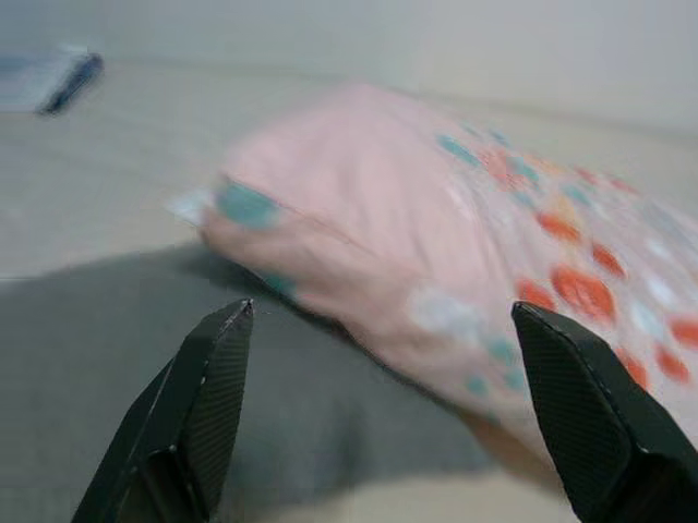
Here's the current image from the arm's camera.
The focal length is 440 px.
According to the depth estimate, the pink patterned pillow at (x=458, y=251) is 25.5 cm from the camera.
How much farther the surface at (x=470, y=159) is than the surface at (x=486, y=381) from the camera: 7.8 cm.
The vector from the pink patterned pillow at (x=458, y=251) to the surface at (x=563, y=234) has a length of 9.7 cm.
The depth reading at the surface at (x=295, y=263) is 24.7 cm.
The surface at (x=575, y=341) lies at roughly 8.7 cm from the camera.
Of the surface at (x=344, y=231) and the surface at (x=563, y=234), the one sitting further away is the surface at (x=563, y=234).
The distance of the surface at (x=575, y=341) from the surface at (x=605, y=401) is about 1.5 cm.
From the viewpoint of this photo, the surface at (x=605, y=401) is 7.4 cm away.
